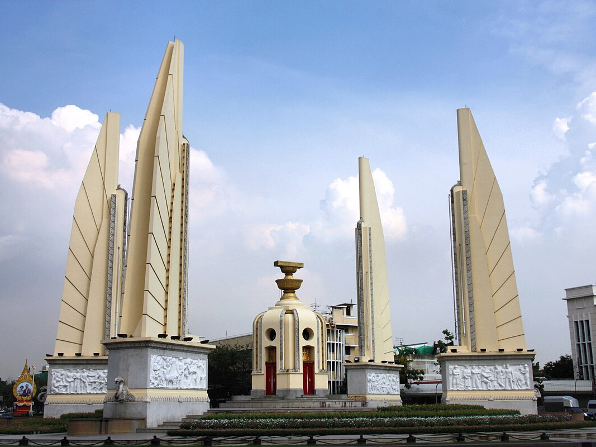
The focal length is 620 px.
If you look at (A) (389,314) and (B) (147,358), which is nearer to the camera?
(B) (147,358)

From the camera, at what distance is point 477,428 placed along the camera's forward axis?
1685 centimetres

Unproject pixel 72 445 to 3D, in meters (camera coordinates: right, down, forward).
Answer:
(-5.02, 4.93, 13.80)

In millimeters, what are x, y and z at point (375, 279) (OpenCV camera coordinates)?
(3815, 2781, 31009)

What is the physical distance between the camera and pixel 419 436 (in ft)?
52.2

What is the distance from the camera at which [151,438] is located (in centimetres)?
1510

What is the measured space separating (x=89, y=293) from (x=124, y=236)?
2.83 m

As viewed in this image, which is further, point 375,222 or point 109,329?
point 375,222

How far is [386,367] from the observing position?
30.2 m

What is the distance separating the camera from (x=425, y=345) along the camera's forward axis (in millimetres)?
66057

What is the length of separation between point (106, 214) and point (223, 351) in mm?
24376

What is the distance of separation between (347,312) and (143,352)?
5106 centimetres

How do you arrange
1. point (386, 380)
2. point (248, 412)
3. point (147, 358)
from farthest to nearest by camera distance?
1. point (386, 380)
2. point (248, 412)
3. point (147, 358)

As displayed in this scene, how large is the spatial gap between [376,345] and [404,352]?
16.2 meters

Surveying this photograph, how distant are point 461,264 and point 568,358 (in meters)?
41.6

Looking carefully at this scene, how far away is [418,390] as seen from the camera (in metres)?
54.2

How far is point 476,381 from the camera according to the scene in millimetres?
23747

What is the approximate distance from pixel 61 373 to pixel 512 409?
54.4 ft

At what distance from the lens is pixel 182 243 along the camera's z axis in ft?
69.1

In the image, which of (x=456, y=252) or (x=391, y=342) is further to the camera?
(x=391, y=342)

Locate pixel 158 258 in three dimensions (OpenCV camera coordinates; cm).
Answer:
(-434, 110, 1933)

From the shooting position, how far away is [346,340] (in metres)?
65.1

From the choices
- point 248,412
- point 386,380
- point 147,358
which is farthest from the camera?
point 386,380
